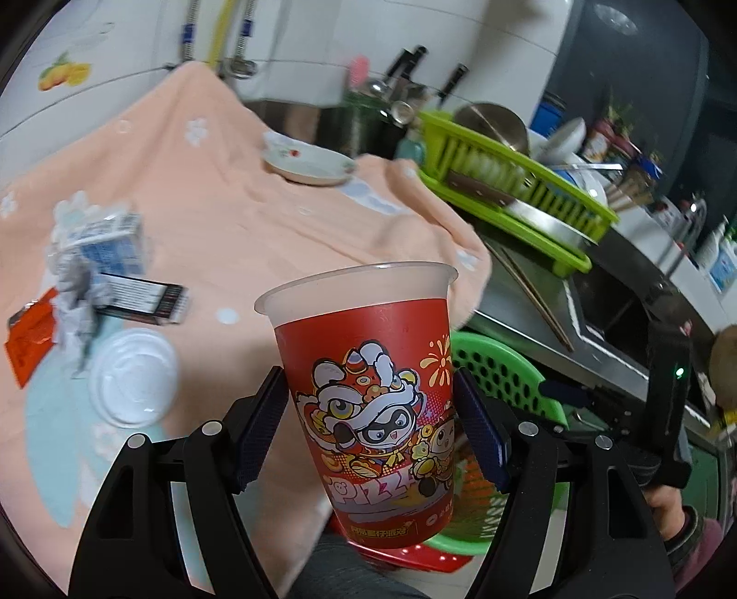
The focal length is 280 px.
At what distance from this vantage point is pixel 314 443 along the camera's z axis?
0.312ft

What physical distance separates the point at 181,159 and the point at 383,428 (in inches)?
19.00

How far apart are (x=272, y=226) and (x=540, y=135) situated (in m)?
0.71

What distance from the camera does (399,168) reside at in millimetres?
494

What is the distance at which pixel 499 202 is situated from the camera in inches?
16.83

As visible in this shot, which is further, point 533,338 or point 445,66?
point 445,66

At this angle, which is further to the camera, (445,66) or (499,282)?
(445,66)

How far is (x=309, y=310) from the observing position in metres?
0.09

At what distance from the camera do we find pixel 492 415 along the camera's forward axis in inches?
3.18

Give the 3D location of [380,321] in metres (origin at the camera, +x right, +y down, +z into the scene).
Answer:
(0.003, 0.007, 0.086)

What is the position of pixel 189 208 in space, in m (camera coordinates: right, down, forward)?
(-0.270, -0.133, 0.344)

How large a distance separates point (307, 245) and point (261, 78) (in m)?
0.54

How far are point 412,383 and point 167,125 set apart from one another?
1.664ft

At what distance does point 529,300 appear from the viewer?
1.307ft

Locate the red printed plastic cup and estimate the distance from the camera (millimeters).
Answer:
[373,401], 85 millimeters

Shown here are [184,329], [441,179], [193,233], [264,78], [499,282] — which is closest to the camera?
[184,329]

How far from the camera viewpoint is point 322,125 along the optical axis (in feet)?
1.84

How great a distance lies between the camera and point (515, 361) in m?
0.34
